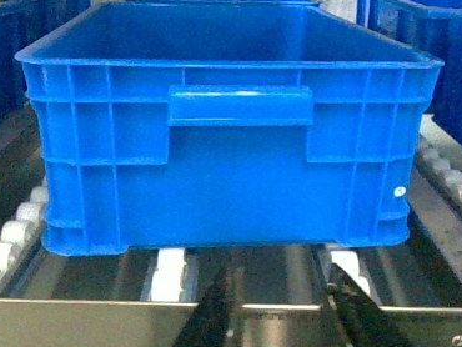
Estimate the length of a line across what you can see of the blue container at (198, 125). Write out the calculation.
Real size ~ 29.3 cm
Opposite edges: (41, 130), (419, 118)
Size in the image = sqrt((419 - 41)**2 + (130 - 118)**2) = 378 px
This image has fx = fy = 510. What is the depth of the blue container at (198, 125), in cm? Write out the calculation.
Depth = focal length * real size / size in the image = 510 * 29.3 / 378 = 39.5 cm
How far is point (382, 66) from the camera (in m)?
0.369
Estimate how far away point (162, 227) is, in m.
0.416
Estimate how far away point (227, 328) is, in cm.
8.0
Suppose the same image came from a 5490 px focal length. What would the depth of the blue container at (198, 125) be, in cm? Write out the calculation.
Depth = focal length * real size / size in the image = 5490 * 29.3 / 378 = 425.5 cm
